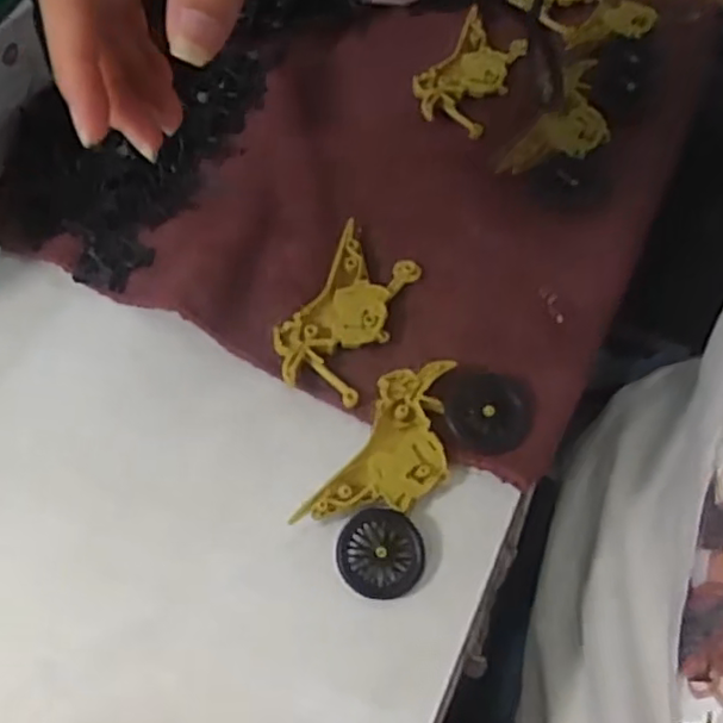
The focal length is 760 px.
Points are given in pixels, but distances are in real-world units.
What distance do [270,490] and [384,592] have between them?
7.2 cm

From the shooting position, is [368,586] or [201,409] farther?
[201,409]

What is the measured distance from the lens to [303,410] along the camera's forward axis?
37.1 cm

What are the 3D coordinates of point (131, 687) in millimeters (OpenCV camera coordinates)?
(-96, 136, 305)

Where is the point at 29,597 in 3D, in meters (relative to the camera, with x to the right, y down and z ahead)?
(-0.150, 0.106, 0.327)

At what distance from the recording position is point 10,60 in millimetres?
403

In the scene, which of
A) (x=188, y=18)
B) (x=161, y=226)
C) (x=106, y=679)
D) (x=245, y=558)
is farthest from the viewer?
(x=161, y=226)

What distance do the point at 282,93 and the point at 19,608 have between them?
328 millimetres

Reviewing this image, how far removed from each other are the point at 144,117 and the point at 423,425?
18.2cm

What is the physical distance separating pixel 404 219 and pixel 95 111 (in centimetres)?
22.4

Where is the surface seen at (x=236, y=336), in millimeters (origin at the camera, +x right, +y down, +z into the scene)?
(-64, -12, 378)

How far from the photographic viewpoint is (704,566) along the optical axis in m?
0.249

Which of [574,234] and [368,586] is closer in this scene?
[368,586]

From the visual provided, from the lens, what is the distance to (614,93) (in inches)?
18.28

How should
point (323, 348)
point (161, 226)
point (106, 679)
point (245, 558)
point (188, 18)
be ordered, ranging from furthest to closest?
1. point (161, 226)
2. point (323, 348)
3. point (245, 558)
4. point (106, 679)
5. point (188, 18)

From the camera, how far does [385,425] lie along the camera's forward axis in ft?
1.170

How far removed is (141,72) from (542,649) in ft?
1.180

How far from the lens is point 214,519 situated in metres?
0.347

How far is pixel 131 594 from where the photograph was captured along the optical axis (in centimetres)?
32.7

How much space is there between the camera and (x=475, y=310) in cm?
40.4

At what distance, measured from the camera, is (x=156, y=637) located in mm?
317

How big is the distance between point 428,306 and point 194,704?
223 mm

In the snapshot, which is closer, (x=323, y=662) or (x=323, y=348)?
(x=323, y=662)
